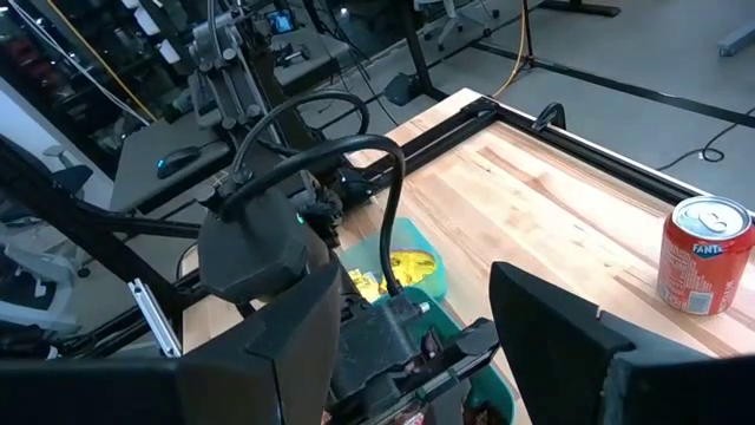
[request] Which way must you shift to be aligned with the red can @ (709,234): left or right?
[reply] right
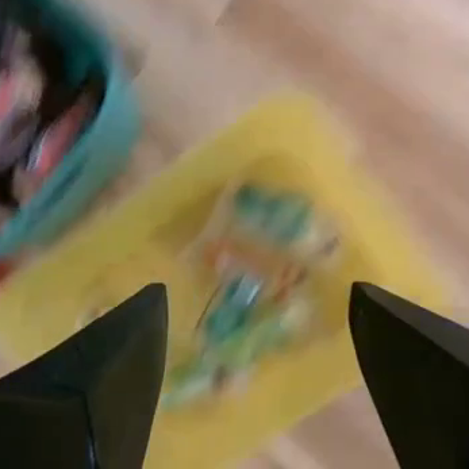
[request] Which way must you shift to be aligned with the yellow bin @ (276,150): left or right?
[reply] right
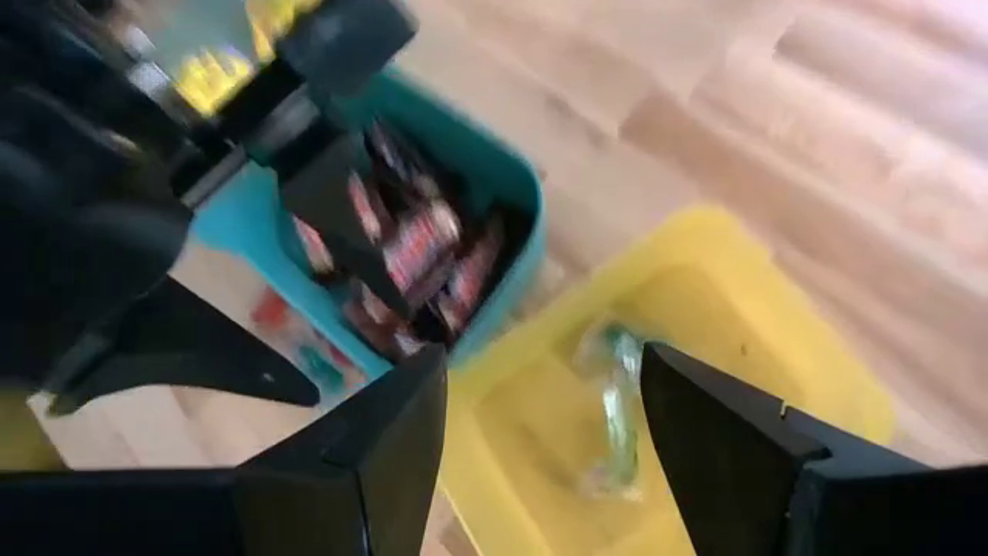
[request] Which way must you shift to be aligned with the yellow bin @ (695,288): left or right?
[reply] right
